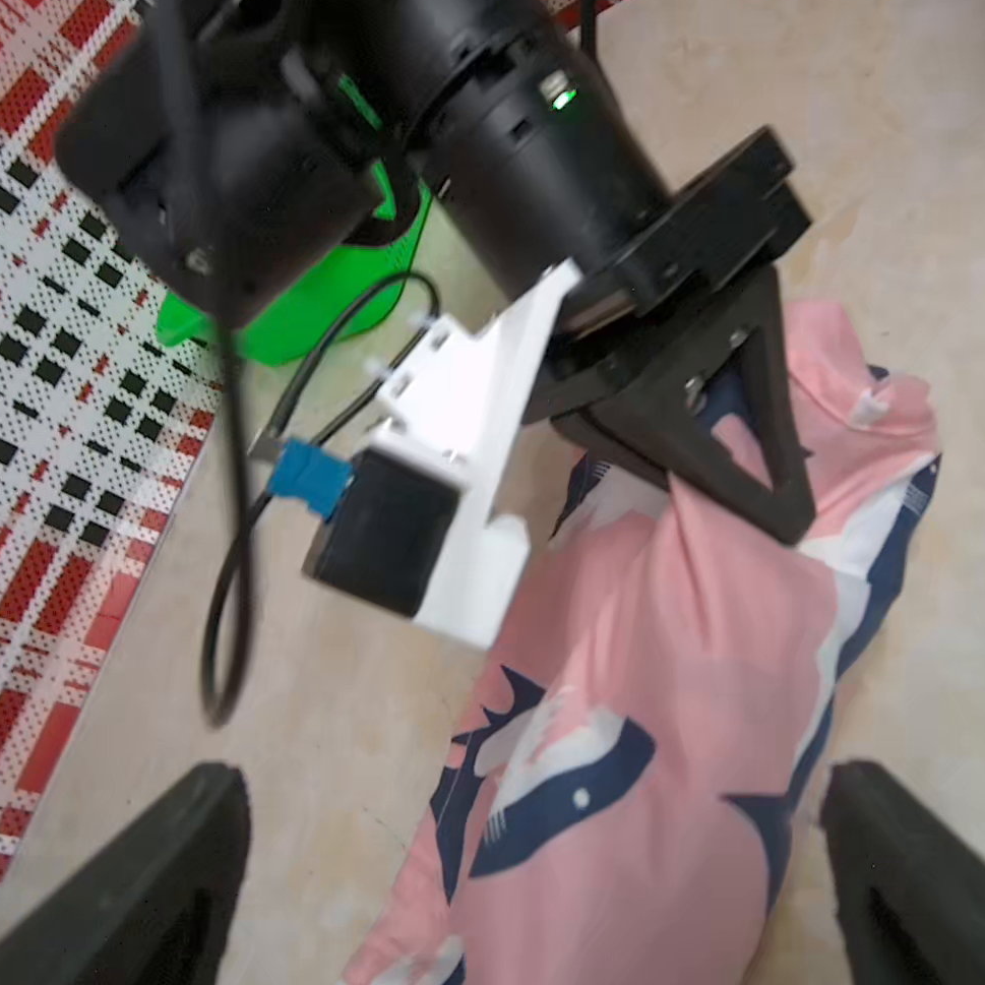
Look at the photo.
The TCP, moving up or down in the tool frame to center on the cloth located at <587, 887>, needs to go 8.4 centimetres down.
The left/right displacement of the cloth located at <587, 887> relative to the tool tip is 1.5 centimetres right.
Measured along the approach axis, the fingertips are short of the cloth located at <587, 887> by 3.8 centimetres.
